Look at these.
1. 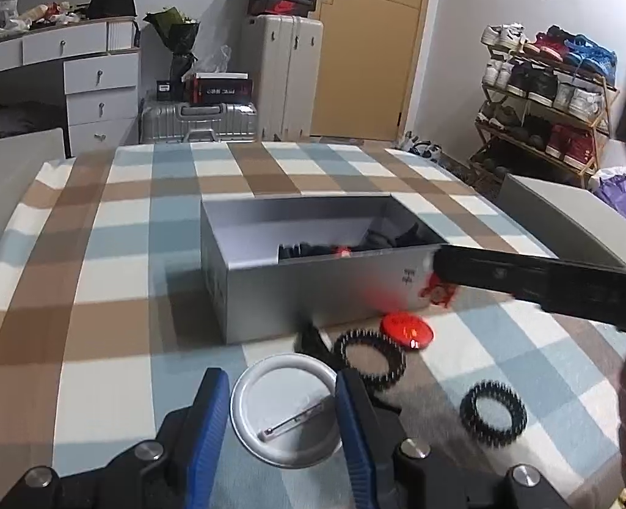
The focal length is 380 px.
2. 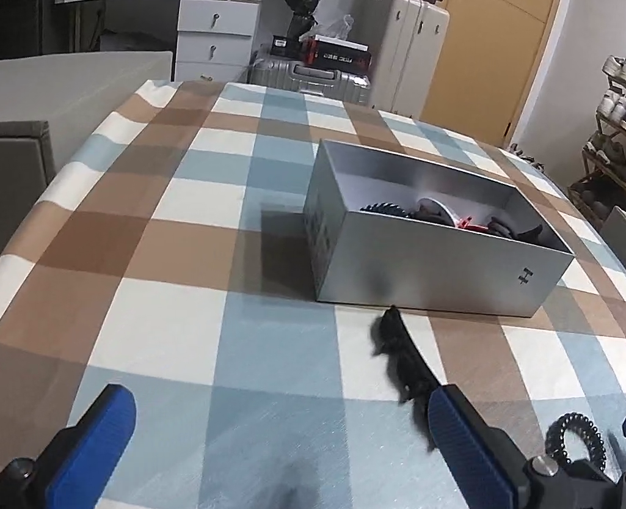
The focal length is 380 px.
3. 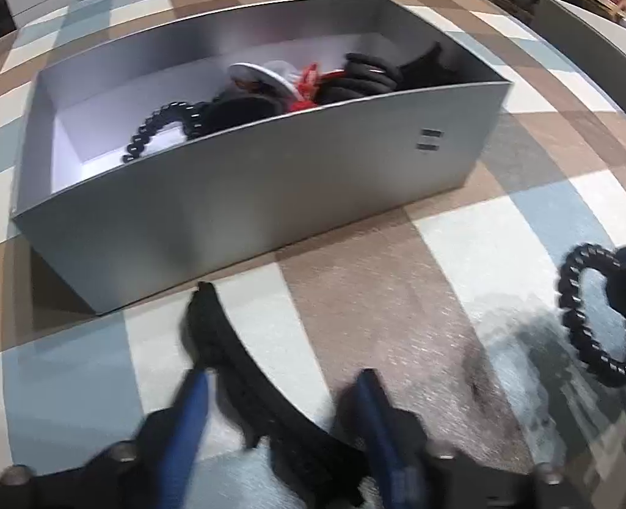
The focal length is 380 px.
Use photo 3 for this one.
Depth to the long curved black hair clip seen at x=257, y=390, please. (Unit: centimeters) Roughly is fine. 11
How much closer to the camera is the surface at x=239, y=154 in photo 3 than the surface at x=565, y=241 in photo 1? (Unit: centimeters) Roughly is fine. 39
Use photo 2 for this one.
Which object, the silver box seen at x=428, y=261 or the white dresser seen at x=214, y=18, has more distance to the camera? white dresser
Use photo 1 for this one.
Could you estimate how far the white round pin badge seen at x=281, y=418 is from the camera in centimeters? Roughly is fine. 11
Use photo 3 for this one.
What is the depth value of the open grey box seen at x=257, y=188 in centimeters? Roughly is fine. 11
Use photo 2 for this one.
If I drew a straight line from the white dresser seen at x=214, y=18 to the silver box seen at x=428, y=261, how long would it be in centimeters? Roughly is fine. 160
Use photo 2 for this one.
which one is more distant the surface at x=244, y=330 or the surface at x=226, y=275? surface at x=226, y=275
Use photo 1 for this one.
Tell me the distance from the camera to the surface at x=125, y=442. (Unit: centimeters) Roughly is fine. 17
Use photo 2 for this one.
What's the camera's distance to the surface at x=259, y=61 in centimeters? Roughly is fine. 132
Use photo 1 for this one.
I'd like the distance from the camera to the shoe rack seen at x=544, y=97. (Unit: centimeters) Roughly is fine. 126
